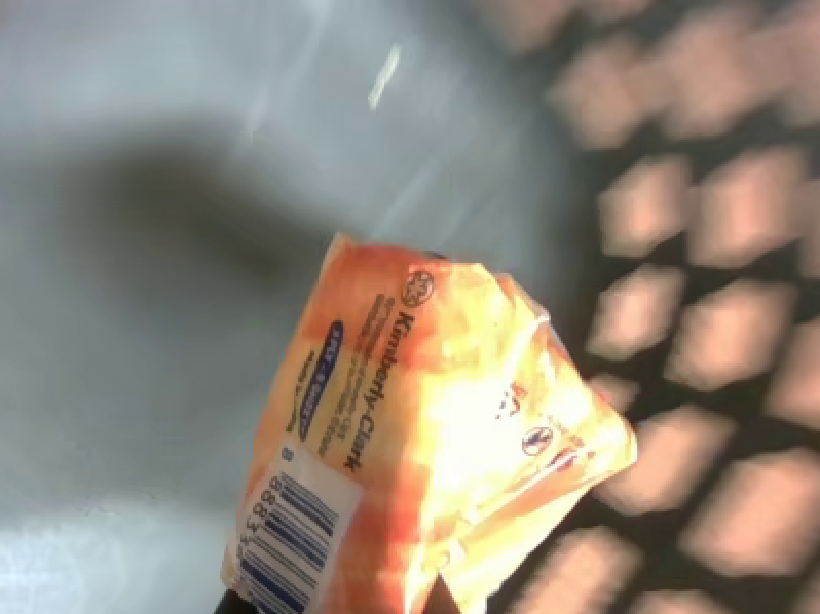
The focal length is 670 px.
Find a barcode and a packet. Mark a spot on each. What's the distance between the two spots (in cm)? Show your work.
Barcode: pixel (284, 561), depth: about 7.2 cm
Packet: pixel (434, 421), depth: about 6.8 cm
Gap across the image: about 2.2 cm
Depth gap = 7.2 - 6.8 = 0.4 cm
Distance = sqrt(gap across the image^2 + depth gap^2) = sqrt(2.2^2 + 0.4^2) = 2.2 cm
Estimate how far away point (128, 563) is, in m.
0.16
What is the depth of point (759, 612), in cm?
11.3
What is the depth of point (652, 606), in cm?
12.6
